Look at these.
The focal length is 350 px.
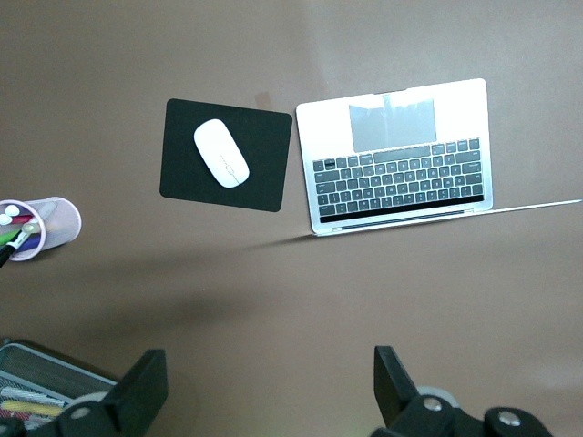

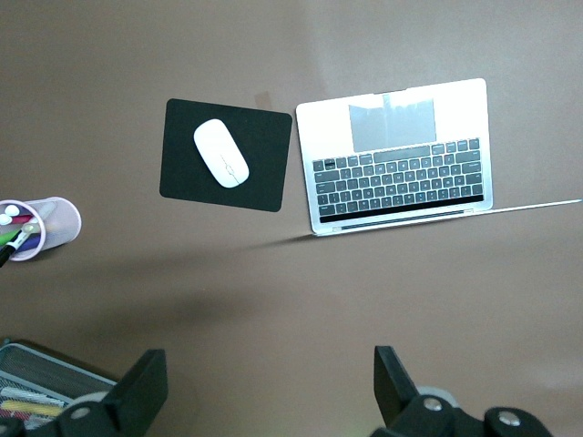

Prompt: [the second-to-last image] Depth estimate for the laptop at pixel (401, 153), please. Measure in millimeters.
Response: Around 569 mm

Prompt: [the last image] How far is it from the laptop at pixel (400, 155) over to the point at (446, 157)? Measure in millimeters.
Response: Around 75 mm

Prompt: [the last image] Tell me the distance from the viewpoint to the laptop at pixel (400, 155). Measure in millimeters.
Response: Around 570 mm

